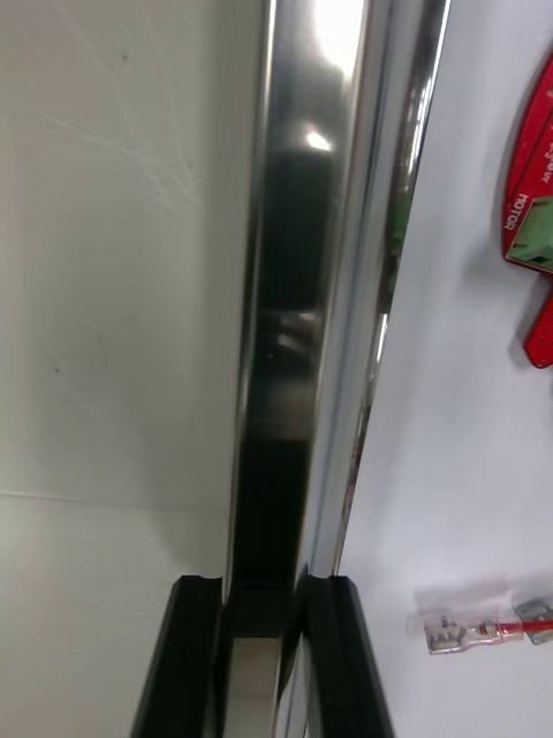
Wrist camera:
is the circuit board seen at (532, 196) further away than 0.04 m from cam Yes.
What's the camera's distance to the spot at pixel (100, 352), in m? Around 0.092 m.
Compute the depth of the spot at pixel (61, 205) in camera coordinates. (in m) Depth: 0.082 m.
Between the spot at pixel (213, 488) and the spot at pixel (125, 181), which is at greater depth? The farther one is the spot at pixel (213, 488).
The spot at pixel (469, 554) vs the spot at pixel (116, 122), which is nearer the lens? That would be the spot at pixel (116, 122).
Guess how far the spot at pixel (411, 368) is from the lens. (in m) Roughly 0.091 m from the viewpoint.
